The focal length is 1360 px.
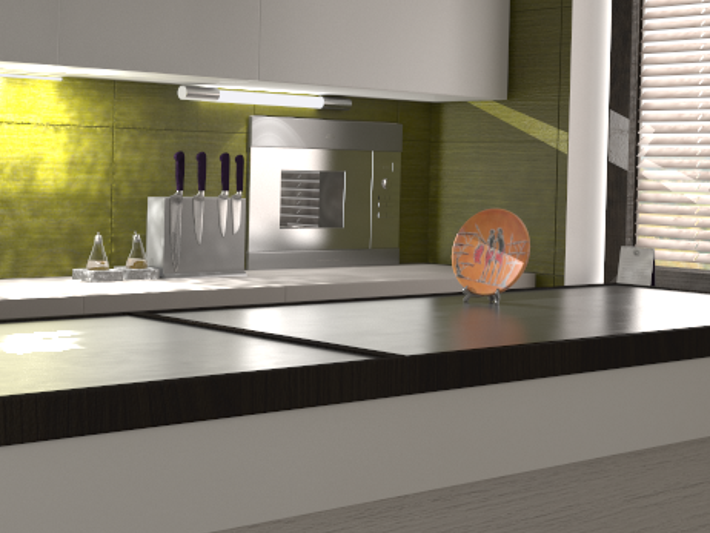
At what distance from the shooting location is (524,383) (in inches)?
84.1

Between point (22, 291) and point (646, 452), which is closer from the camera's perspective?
point (646, 452)

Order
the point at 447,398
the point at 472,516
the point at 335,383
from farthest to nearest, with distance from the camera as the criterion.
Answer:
the point at 472,516 → the point at 447,398 → the point at 335,383

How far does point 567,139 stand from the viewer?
14.1 ft

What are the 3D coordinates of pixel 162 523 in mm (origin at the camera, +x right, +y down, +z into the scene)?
(-233, 310, 1650)

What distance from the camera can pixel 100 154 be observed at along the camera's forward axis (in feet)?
12.2

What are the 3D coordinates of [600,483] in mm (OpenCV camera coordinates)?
(453, 404, 2655)

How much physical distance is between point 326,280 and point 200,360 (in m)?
1.99

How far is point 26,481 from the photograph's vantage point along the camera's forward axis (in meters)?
1.51

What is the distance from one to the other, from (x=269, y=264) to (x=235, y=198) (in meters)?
0.36

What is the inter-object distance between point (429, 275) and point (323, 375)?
2.33m

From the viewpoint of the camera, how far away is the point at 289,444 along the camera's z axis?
1.79 m

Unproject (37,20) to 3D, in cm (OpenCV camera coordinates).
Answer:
(-75, -58, 316)

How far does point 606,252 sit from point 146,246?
1496 mm

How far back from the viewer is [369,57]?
3966mm

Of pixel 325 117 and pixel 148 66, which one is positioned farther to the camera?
pixel 325 117

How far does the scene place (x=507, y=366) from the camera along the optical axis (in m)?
2.10

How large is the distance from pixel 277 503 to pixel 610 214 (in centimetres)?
278

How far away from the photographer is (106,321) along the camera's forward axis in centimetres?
227

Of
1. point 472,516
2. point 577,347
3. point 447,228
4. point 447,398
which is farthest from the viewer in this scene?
point 447,228

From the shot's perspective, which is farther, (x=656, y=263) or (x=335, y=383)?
(x=656, y=263)

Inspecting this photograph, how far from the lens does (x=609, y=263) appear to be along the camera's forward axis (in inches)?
173

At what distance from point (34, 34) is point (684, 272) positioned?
210 cm
